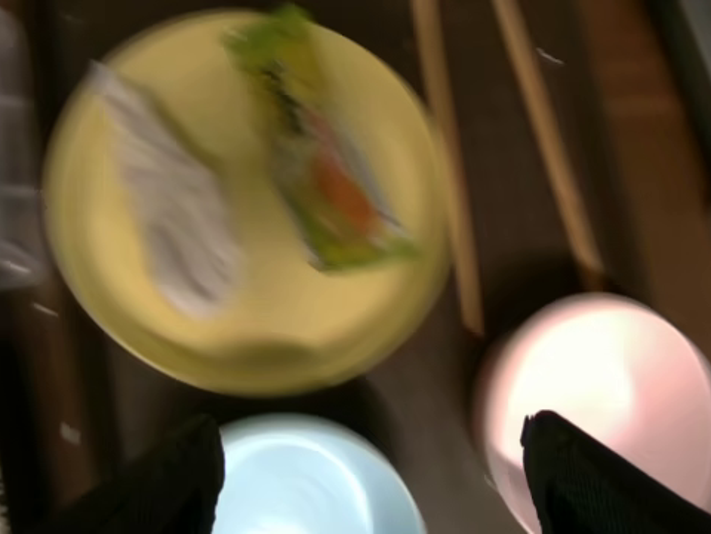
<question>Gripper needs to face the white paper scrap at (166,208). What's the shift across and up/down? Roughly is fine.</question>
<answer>Left by 4 inches / up by 0 inches</answer>
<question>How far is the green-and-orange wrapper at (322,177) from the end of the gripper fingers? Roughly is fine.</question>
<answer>7 inches</answer>
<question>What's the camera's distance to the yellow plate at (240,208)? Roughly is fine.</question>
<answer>9 inches</answer>
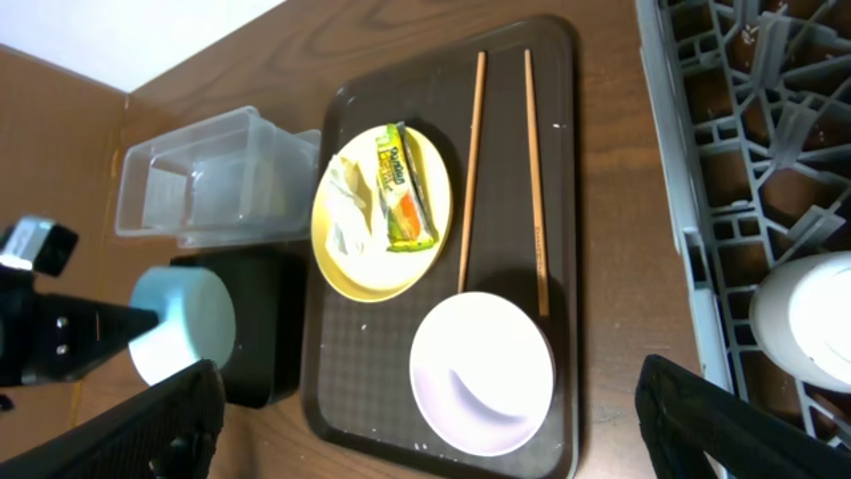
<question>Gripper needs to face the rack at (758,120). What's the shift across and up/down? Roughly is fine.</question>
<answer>Right by 9 inches / up by 1 inch</answer>
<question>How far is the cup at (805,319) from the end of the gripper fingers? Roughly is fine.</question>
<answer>7 inches</answer>
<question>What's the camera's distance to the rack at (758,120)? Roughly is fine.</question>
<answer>11 inches</answer>
